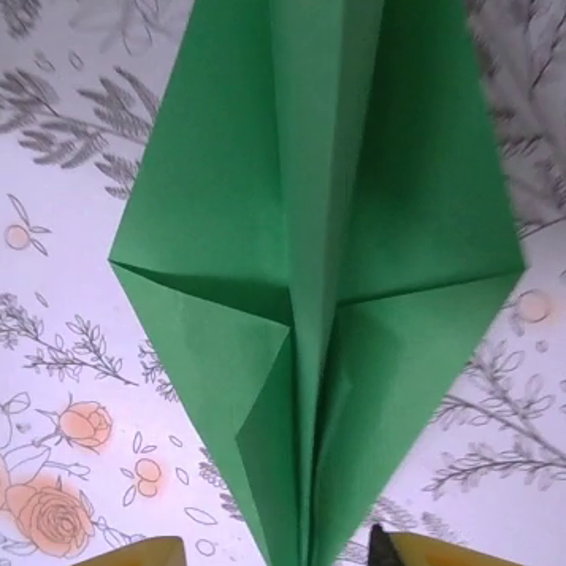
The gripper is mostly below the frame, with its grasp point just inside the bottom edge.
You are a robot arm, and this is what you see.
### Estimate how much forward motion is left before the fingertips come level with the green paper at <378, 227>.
0.088 m

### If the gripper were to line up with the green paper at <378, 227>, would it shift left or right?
right

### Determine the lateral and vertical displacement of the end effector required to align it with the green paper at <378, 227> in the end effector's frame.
0.026 m to the right / 0.026 m up

